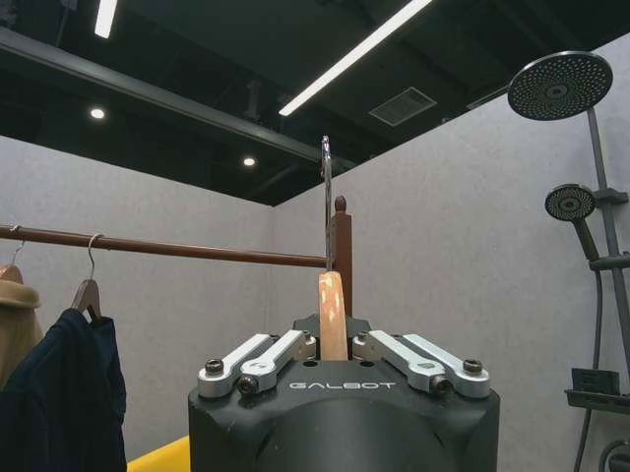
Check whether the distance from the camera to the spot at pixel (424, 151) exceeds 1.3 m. yes
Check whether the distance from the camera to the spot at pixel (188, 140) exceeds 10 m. no
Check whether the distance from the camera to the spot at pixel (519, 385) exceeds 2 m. no
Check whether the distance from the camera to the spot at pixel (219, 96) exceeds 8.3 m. no
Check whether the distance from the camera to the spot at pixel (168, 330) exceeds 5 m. no
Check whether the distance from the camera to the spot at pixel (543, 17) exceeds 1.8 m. yes
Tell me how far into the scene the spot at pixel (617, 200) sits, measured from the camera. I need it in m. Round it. 1.1
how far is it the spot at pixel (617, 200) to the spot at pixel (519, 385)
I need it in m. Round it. 0.6
